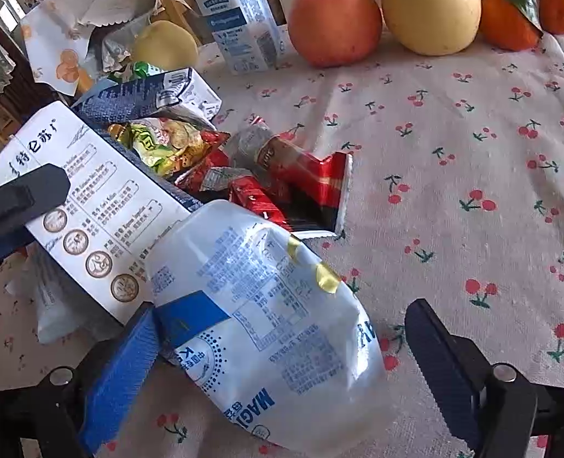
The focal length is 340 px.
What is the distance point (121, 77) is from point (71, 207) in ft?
0.743

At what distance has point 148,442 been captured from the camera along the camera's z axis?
0.123 m

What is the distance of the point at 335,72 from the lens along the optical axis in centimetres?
24.3

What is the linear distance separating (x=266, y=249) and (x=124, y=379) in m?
0.059

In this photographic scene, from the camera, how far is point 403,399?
0.104 meters

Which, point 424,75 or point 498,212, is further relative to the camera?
point 424,75

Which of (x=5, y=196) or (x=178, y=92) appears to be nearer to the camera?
(x=5, y=196)

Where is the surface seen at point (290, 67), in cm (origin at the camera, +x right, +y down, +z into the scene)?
(0.7, -14.3, 27.4)

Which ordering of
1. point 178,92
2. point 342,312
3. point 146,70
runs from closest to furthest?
point 342,312 < point 178,92 < point 146,70

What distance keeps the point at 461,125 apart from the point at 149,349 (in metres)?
0.188

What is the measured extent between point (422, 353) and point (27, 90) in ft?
5.562

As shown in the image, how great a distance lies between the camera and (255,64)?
0.939 ft

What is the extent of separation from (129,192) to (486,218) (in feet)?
0.513

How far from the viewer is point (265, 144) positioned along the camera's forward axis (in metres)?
0.172

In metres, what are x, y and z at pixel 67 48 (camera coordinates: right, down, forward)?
(-0.883, -0.724, 1.023)

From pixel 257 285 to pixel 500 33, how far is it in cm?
25.1

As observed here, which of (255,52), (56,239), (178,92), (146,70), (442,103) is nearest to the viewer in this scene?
(56,239)

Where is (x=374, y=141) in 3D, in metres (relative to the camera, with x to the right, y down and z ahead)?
(0.053, -0.050, 0.184)

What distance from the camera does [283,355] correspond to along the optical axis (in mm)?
98

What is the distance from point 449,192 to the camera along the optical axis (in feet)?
0.479

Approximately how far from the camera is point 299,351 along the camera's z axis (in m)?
0.098

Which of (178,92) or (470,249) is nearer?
(470,249)

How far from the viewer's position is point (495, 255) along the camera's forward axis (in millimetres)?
120
